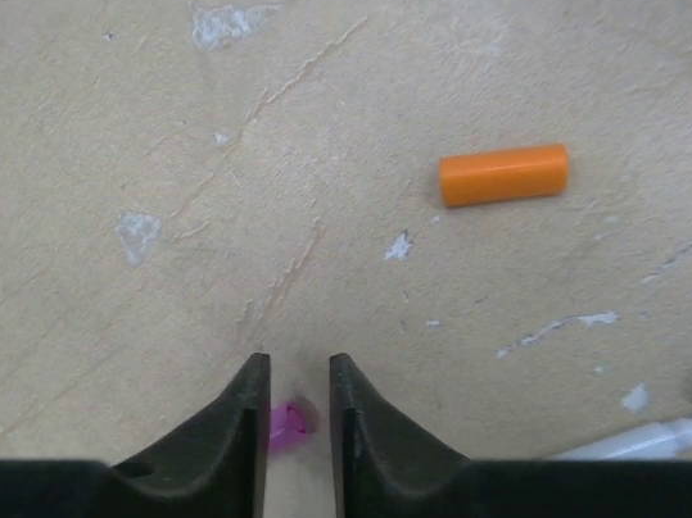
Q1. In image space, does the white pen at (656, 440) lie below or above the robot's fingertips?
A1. Below

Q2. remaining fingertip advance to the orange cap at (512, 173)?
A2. 3.0cm

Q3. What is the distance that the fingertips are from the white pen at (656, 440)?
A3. 8.9cm

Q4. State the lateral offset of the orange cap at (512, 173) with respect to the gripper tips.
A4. Right by 5.3cm

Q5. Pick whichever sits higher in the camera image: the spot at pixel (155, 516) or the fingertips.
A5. The fingertips

